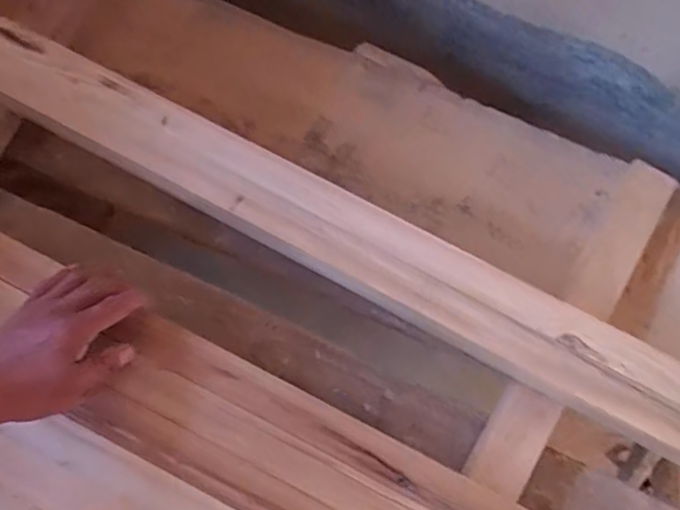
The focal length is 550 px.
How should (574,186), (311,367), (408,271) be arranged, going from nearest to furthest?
1. (408,271)
2. (311,367)
3. (574,186)

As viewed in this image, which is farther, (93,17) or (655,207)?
(93,17)

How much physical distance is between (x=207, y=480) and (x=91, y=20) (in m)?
0.627

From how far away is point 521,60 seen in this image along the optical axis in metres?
0.792

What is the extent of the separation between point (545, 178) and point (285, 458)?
449 millimetres

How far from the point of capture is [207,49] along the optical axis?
726 millimetres

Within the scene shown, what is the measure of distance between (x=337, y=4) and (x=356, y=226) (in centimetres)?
47.5

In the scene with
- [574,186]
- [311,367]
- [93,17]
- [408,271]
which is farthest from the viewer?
[93,17]

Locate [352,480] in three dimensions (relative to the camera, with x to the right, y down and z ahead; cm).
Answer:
(1.1, 20.5, 48.9)

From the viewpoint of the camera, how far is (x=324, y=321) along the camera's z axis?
0.783m

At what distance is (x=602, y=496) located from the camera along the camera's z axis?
58.2 cm

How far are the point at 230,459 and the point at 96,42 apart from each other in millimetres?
639

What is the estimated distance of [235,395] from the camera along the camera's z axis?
1.655 feet

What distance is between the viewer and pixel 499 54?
798 millimetres

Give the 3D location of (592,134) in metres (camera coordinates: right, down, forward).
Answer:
(0.388, -0.183, 0.858)

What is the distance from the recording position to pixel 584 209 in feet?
2.186

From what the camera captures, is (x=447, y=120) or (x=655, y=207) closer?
(x=655, y=207)

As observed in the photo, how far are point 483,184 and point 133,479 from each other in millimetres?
497

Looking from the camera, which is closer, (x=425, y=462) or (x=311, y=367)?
(x=425, y=462)

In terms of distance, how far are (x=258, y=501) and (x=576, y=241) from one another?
454mm

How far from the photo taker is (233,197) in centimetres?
55.3

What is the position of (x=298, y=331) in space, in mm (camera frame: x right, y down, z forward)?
(-47, 87, 620)

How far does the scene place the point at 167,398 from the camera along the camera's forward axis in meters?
0.496
